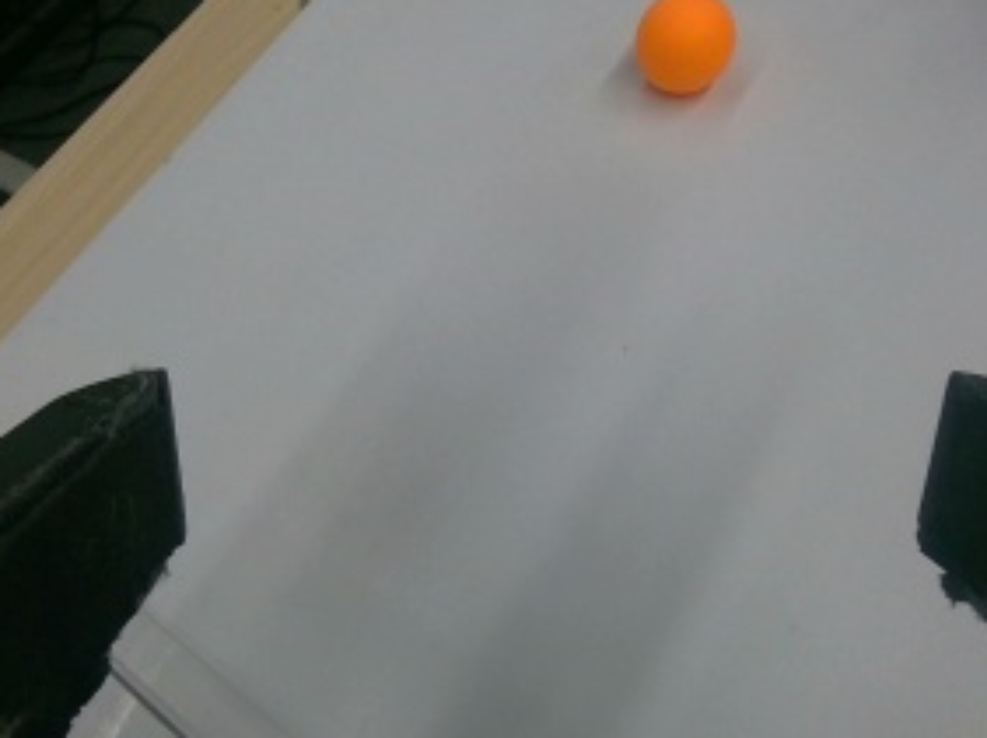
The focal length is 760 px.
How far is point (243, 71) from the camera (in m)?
0.426
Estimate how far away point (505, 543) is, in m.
0.255
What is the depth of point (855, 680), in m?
0.215
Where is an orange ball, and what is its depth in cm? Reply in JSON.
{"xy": [687, 40], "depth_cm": 30.0}
